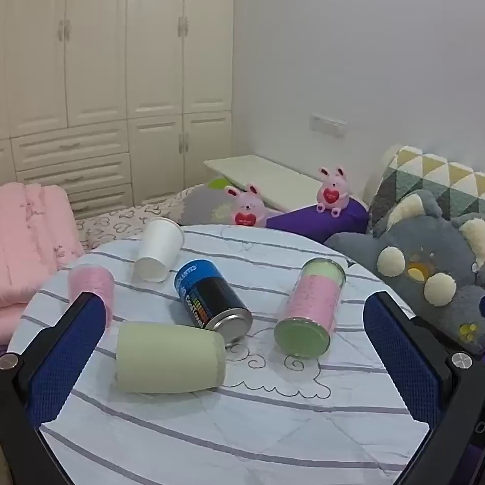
1. Tell me if the white paper cup at (162, 242) would slide into a 3 cm opening without touching the sides.
No
2. Which is nearer to the camera, would you say: the white paper cup at (162, 242) or the small pink cup at (94, 278)?
The small pink cup
